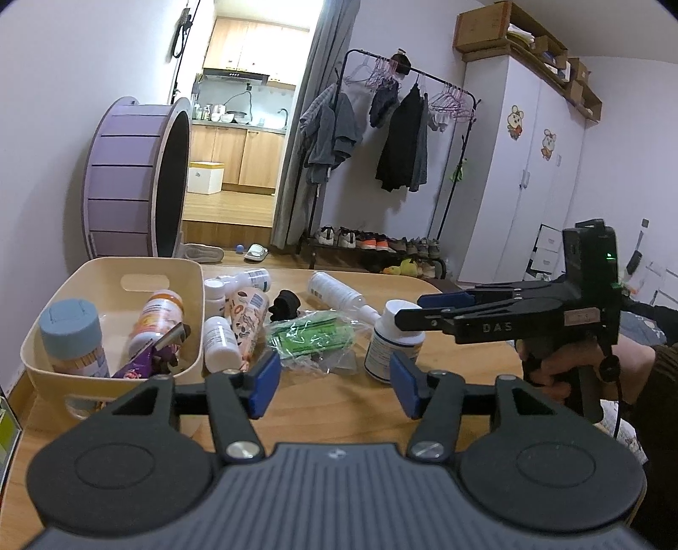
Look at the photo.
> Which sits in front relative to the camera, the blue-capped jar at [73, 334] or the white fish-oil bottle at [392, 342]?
blue-capped jar
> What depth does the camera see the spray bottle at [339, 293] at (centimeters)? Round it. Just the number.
40
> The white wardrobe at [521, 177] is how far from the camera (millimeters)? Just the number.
1982
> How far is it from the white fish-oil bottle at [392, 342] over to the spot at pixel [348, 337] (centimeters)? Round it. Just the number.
5
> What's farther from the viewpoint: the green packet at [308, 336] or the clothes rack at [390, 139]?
clothes rack
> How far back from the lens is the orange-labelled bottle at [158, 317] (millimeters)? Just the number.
244
